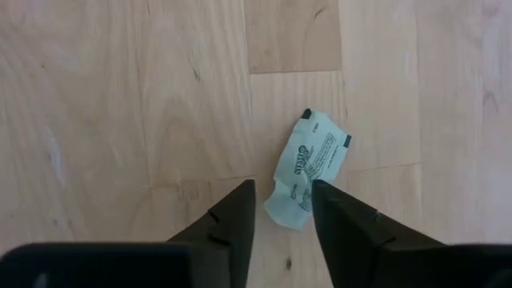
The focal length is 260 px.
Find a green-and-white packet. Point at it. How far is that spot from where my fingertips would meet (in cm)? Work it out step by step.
Where the fingertips would meet: at (282, 189), depth: about 10.9 cm
Green-and-white packet: at (314, 154), depth: about 12.8 cm
Forward = object depth - fingertip depth = 12.8 - 10.9 = 1.9 cm
Right of the fingertips: about 1.8 cm
Down from the fingertips: about -1.4 cm
Total distance = sqrt(forward^2 + right^2 + down^2) = sqrt(1.9^2 + 1.8^2 + (-1.4)^2) = 3.0 cm
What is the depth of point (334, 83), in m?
0.13
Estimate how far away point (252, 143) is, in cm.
12.3
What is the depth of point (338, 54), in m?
0.13
